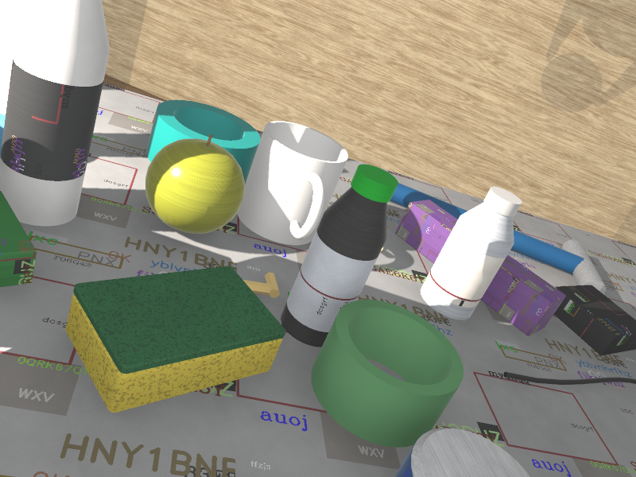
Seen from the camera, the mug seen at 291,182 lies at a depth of 54.4 cm.
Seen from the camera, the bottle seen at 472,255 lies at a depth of 54.0 cm.
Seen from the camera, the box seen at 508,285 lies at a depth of 60.0 cm.
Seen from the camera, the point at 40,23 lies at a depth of 39.6 cm.
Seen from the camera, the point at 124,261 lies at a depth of 46.4 cm.
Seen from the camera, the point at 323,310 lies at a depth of 44.3 cm.
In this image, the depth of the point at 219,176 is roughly 49.3 cm.
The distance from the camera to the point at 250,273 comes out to 51.2 cm.
